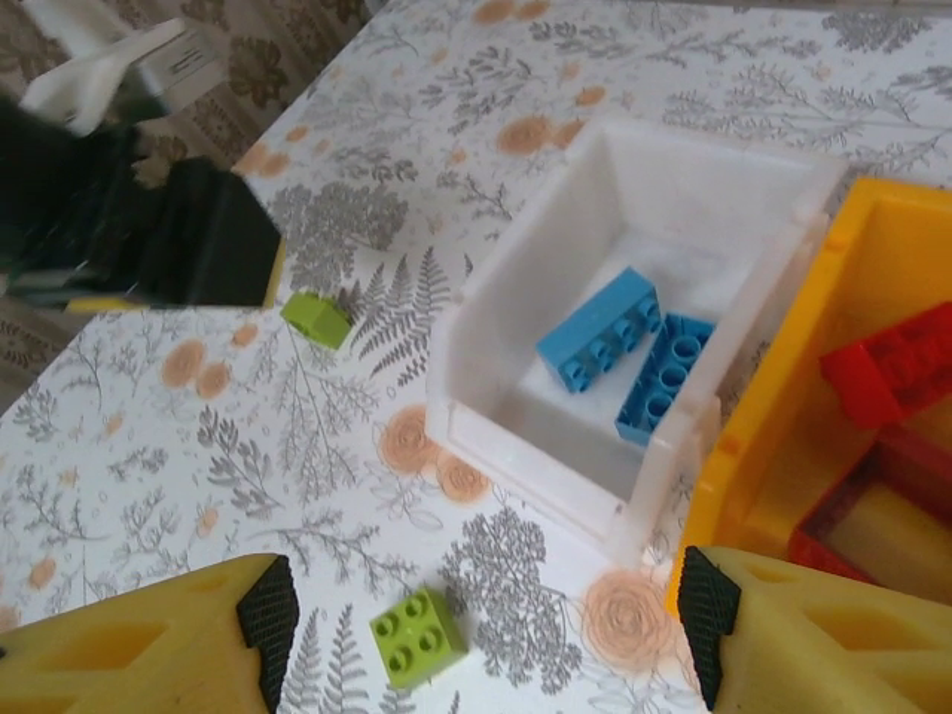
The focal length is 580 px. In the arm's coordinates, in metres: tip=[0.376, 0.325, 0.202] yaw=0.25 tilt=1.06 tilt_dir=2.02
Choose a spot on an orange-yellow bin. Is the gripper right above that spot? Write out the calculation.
Orange-yellow bin: at (881, 271)
Spot straight below the gripper: (638, 673)
Offset right in the picture ≈ 0.128 m
Offset up in the picture ≈ 0.138 m
Picture right, in the arm's axes = (cos(yaw), sin(yaw)) = (cos(0.25), sin(0.25)) = (0.969, 0.247)
Picture up, in the arm's axes = (-sin(yaw), cos(yaw)) = (-0.247, 0.969)
Move = offset right · picture right + offset up · picture up = 0.128 · (0.969, 0.247) + 0.138 · (-0.247, 0.969) = (0.090, 0.165) m
Target = tip + move = (0.376, 0.325) + (0.090, 0.165) = (0.466, 0.490) m
Distance to move = √(0.090² + 0.165²) = 0.188 m
Lined up (within 0.02 m)? 0.188 ≥ 0.02, so no
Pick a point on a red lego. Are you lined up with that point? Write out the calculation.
Red lego: at (894, 372)
Spot straight below the gripper: (638, 673)
Offset right in the picture ≈ 0.118 m
Offset up in the picture ≈ 0.093 m
Picture right, in the arm's axes = (cos(yaw), sin(yaw)) = (cos(0.25), sin(0.25)) = (0.969, 0.247)
Picture up, in the arm's axes = (-sin(yaw), cos(yaw)) = (-0.247, 0.969)
Move = offset right · picture right + offset up · picture up = 0.118 · (0.969, 0.247) + 0.093 · (-0.247, 0.969) = (0.091, 0.119) m
Target = tip + move = (0.376, 0.325) + (0.091, 0.119) = (0.467, 0.444) m
Distance to move = √(0.091² + 0.119²) = 0.150 m
Lined up (within 0.02 m)? 0.150 ≥ 0.02, so no
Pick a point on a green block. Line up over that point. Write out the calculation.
Green block: at (418, 635)
Spot straight below the gripper: (638, 673)
Offset right in the picture ≈ -0.090 m
Offset up in the picture ≈ 0.017 m
Picture right, in the arm's axes = (cos(yaw), sin(yaw)) = (cos(0.25), sin(0.25)) = (0.969, 0.247)
Picture up, in the arm's axes = (-sin(yaw), cos(yaw)) = (-0.247, 0.969)
Move = offset right · picture right + offset up · picture up = -0.090 · (0.969, 0.247) + 0.017 · (-0.247, 0.969) = (-0.091, -0.006) m
Target = tip + move = (0.376, 0.325) + (-0.091, -0.006) = (0.285, 0.319) m
Distance to move = √((-0.091)² + (-0.006)²) = 0.091 m
Lined up already (within 0.02 m)? 0.091 ≥ 0.02, so no
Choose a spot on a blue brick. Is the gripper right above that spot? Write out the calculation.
Blue brick: at (606, 327)
Spot straight below the gripper: (638, 673)
Offset right in the picture ≈ 0.012 m (measured in the arm's xy plane; from this camera angle, the point appears left of the landing spot)
Offset up in the picture ≈ 0.145 m
Picture right, in the arm's axes = (cos(yaw), sin(yaw)) = (cos(0.25), sin(0.25)) = (0.969, 0.247)
Picture up, in the arm's axes = (-sin(yaw), cos(yaw)) = (-0.247, 0.969)
Move = offset right · picture right + offset up · picture up = 0.012 · (0.969, 0.247) + 0.145 · (-0.247, 0.969) = (-0.024, 0.143) m
Target = tip + move = (0.376, 0.325) + (-0.024, 0.143) = (0.352, 0.468) m
Distance to move = √((-0.024)² + 0.143²) = 0.145 m
Lined up (within 0.02 m)? 0.145 ≥ 0.02, so no
